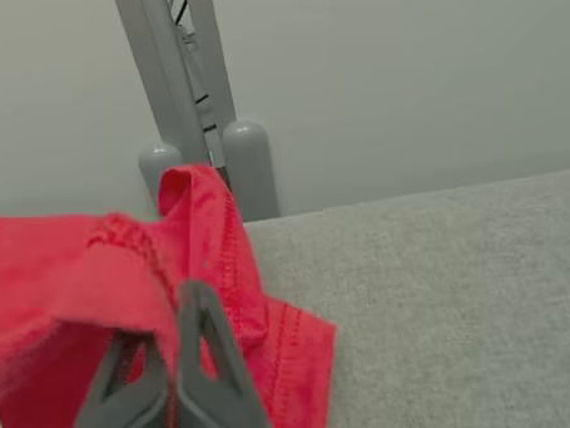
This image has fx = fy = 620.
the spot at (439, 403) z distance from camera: 0.176 m
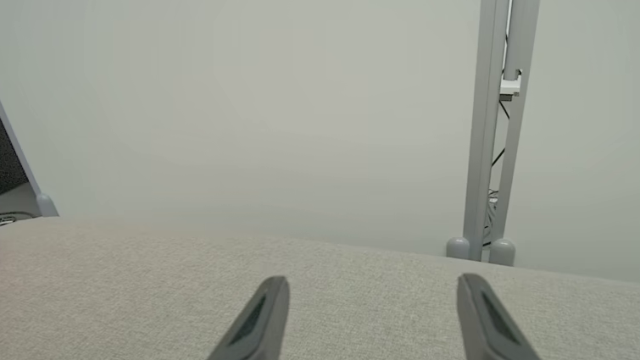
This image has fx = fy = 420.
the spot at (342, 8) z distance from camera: 0.637 m
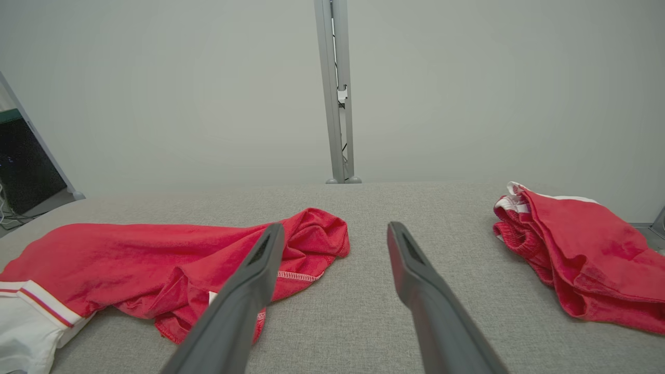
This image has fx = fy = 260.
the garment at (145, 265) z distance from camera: 0.257 m
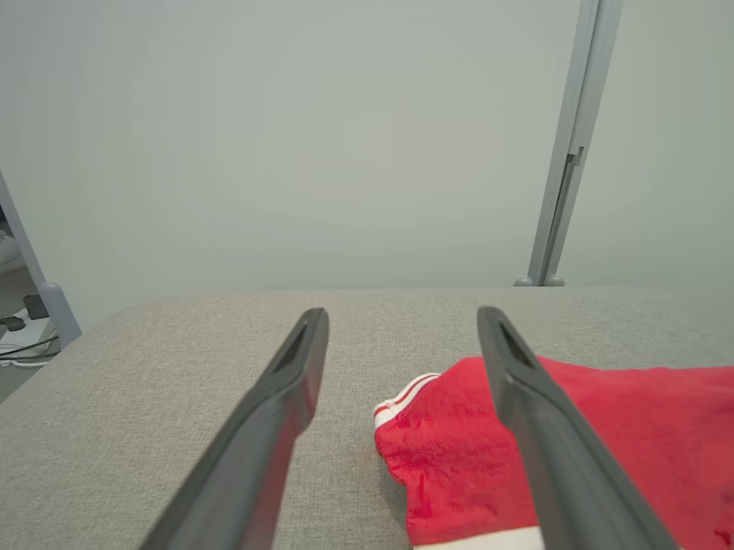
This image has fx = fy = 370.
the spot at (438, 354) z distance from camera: 0.327 m
